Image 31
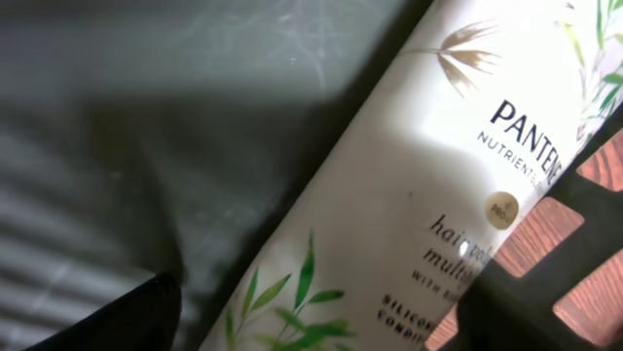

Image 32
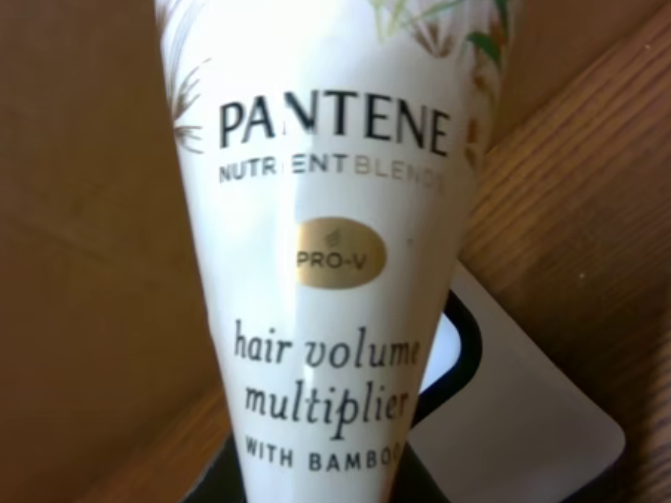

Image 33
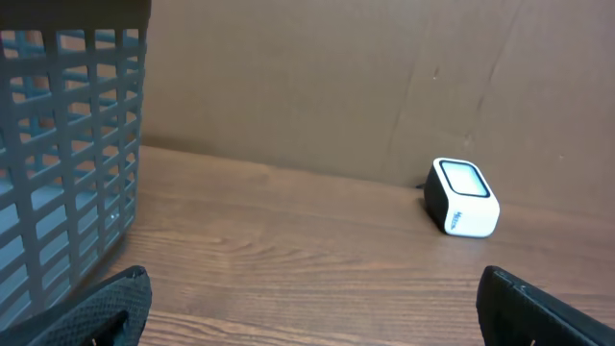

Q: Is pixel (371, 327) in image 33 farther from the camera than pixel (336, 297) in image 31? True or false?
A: true
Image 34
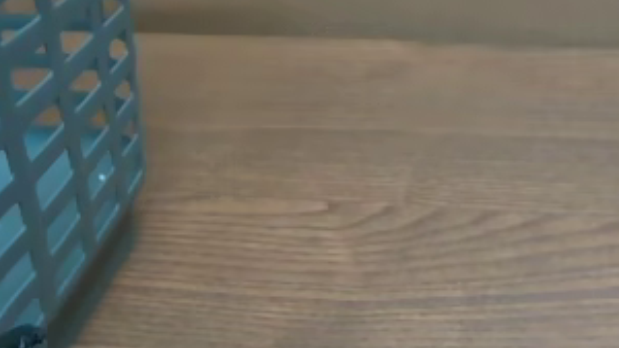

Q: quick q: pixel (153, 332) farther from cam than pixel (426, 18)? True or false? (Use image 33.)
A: false
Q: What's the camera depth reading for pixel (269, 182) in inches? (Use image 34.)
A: 17.2
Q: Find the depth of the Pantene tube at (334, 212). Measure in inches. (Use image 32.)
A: 2.2
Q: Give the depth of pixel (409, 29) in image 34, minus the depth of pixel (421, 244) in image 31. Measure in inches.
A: 21.4
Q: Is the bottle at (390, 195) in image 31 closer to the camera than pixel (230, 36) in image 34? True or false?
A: true
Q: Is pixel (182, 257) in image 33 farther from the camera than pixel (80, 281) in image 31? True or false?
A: true
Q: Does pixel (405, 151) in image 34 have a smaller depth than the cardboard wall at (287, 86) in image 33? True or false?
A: true
